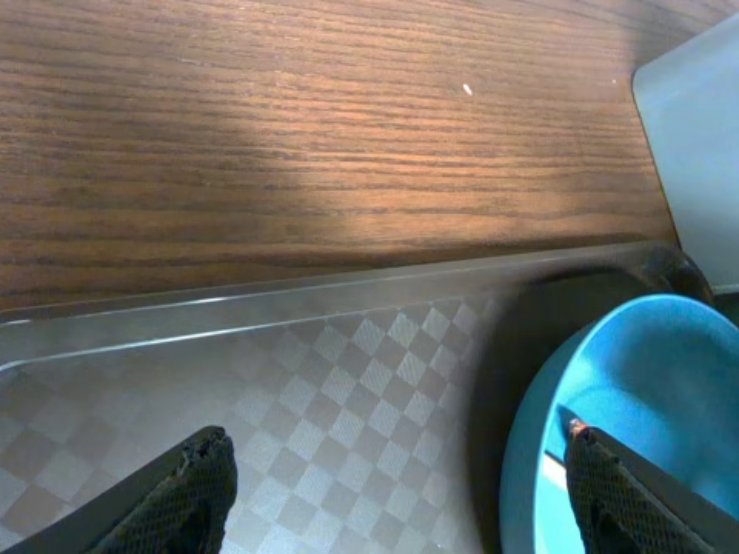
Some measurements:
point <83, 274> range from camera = 18 cm
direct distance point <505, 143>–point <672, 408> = 18 cm
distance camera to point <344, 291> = 22 cm
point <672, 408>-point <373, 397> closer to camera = point <373, 397>
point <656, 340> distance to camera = 26 cm
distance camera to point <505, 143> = 29 cm
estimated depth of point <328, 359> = 21 cm
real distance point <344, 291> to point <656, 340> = 18 cm
